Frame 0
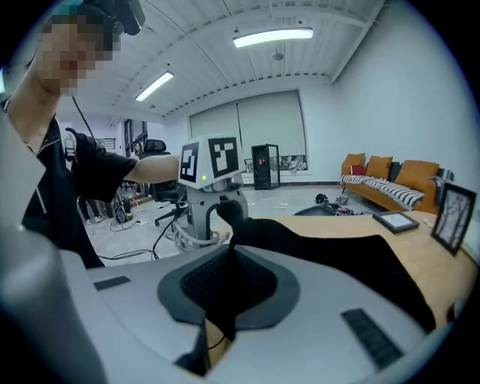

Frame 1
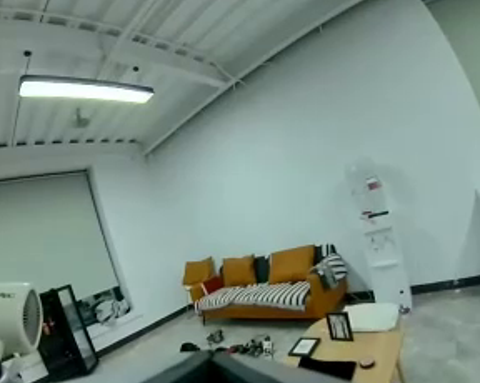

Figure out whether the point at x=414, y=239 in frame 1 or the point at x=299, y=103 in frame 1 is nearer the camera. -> It looks like the point at x=414, y=239 in frame 1 is nearer.
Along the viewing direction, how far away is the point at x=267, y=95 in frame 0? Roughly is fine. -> 8ft, roughly.
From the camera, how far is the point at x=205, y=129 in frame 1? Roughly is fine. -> Looks like 11ft.
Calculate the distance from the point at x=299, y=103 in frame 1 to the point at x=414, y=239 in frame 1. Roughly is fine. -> I'd say 5ft.
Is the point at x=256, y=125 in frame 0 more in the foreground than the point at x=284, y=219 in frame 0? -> no
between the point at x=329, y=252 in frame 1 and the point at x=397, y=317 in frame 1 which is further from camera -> The point at x=329, y=252 in frame 1 is the more distant one.
